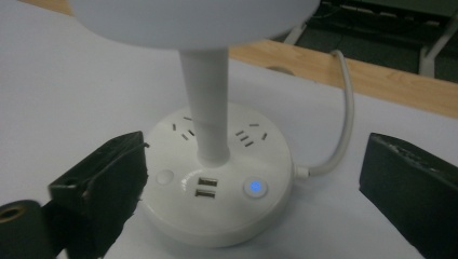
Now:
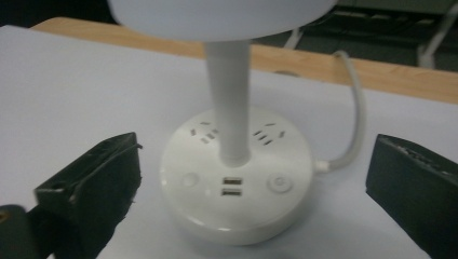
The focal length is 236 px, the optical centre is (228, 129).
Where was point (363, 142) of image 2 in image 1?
[347, 149]
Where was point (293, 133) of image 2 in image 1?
[275, 136]
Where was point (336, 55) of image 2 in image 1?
[333, 54]
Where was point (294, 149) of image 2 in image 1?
[275, 153]
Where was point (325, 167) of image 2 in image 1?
[305, 174]
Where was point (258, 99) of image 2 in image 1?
[247, 96]
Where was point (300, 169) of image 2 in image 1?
[278, 175]
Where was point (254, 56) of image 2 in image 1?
[248, 49]
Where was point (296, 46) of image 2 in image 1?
[298, 40]
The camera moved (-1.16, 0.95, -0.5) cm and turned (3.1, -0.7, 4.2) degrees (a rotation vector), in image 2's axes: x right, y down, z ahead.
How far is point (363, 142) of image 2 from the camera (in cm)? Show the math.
In image 1: (347, 149)
Lens distortion: small
Corrected for the turn = (347, 149) rotated by (-3.1, 0.7, -4.2) degrees = (353, 153)
Disparity in y = 153 − 142 = 11 px
Pixels from centre = 153 − 129 = 24 px
Depth = (focal length × move down − pixels from centre × move ahead) ÷ disparity = (236 × 0.95 − 24 × (-0.5)) ÷ 11 = (224.2 − (-12)) ÷ 11 = 236.2 ÷ 11 = 21.5 cm
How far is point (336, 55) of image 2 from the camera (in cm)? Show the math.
In image 1: (333, 54)
Lens distortion: small
Corrected for the turn = (333, 54) rotated by (-3.1, 0.7, -4.2) degrees = (329, 60)
Disparity in x = 329 − 336 = -7 px, too small to triangulate
Estimated depth ≈ 35.4 cm
